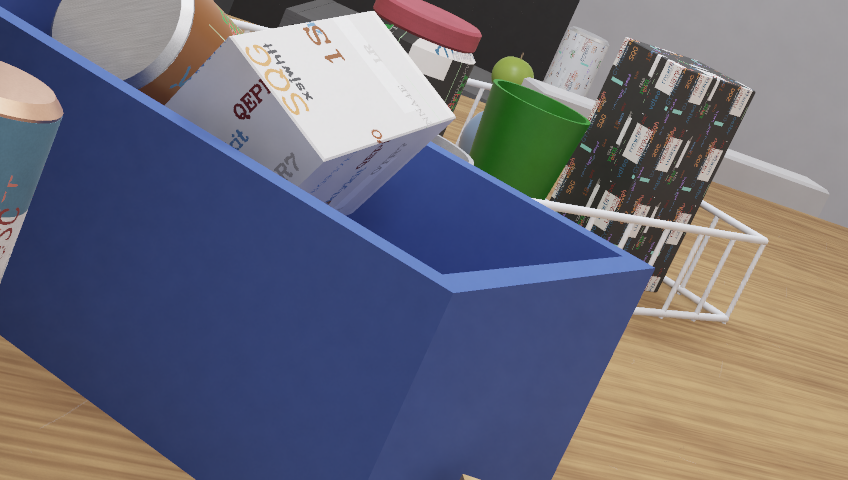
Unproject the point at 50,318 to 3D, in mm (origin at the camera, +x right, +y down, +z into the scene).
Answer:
(-154, 32, 645)

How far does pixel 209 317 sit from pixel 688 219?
26.26 inches

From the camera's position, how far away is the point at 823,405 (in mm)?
1118

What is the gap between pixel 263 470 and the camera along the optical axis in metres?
0.596

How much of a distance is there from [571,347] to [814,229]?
125.0 cm

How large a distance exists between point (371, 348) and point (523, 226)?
0.194 metres

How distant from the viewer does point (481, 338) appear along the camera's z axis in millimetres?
596

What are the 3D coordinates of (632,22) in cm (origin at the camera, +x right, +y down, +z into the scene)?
(52.1, -54.3, 390.8)

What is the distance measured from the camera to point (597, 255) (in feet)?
2.390

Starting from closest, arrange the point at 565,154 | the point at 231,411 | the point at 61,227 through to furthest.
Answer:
the point at 231,411, the point at 61,227, the point at 565,154

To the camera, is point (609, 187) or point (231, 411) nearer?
point (231, 411)

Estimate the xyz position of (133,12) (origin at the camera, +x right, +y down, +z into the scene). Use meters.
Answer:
(-0.130, -0.102, 0.699)

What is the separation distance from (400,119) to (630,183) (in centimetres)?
48.3

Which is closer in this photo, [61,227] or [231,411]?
[231,411]

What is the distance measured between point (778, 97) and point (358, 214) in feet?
10.670

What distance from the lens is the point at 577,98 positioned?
1935 millimetres

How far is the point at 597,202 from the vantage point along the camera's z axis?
1.157 m

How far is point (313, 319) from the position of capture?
582 mm

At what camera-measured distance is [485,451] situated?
661 millimetres

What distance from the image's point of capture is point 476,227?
75.9cm

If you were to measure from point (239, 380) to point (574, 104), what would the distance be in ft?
4.441

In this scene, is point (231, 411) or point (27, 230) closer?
point (231, 411)

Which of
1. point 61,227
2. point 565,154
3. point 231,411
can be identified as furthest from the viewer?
point 565,154
